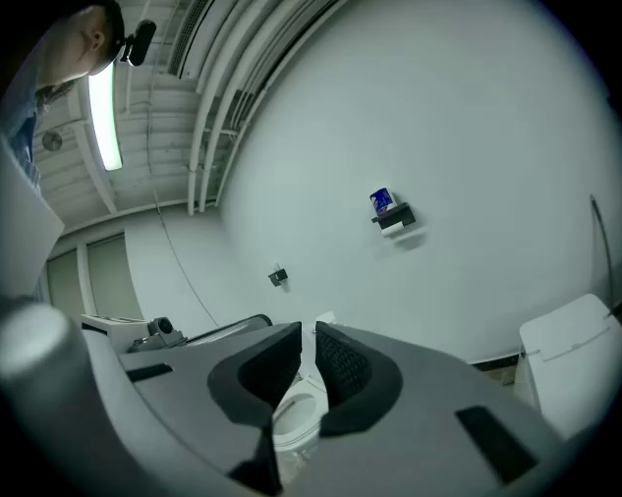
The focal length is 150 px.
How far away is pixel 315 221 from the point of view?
999 millimetres

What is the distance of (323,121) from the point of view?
2.470 ft

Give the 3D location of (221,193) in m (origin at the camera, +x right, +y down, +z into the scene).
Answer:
(-1.414, -0.866, 2.074)

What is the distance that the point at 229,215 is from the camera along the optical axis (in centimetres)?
201.6

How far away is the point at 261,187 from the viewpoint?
1320mm

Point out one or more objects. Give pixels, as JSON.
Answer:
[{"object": "white open toilet bowl", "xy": [296, 414]}, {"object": "lit tube lamp", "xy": [103, 118]}]

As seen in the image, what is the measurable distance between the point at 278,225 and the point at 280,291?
711 mm

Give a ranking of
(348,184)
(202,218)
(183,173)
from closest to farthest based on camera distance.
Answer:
(348,184) < (183,173) < (202,218)

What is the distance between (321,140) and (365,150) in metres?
0.302

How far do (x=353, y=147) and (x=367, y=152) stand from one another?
0.093m

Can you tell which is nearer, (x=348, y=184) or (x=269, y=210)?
(x=348, y=184)

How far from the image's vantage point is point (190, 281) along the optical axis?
67.29 inches

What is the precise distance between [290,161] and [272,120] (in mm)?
480

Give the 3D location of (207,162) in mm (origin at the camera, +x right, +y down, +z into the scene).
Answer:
(-1154, -966, 1334)

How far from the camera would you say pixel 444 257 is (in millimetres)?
546

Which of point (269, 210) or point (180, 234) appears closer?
point (269, 210)

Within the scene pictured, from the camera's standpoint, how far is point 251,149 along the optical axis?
1303mm

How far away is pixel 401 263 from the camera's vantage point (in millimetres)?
693
